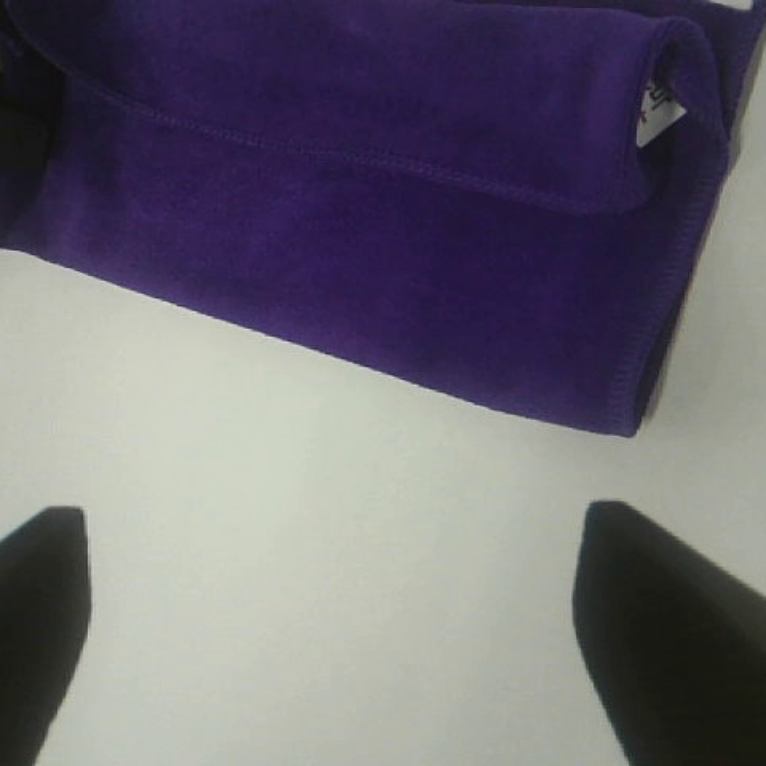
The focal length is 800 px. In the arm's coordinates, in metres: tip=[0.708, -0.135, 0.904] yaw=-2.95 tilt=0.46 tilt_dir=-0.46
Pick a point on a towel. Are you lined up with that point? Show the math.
Towel: pixel (345, 208)
Going straight down, the gripper lands at: (495, 410)
Gap right in the image ≈ -0.055 m
Gap up in the image ≈ 0.069 m
Image right, in the arm's axes = (cos(yaw), sin(yaw)) = (cos(-2.95), sin(-2.95)) = (-0.982, -0.190)
Image up, in the arm's axes = (-sin(yaw), cos(yaw)) = (0.190, -0.982)
Move = gap right · image right + gap up · image up = -0.055 · (-0.982, -0.190) + 0.069 · (0.190, -0.982) = (0.067, -0.057) m
Target = tip + move = (0.708, -0.135) + (0.067, -0.057) = (0.775, -0.192) m
Distance to move = √(0.067² + (-0.057)²) = 0.088 m
Lined up (within 0.02 m)? 0.088 ≥ 0.02, so no
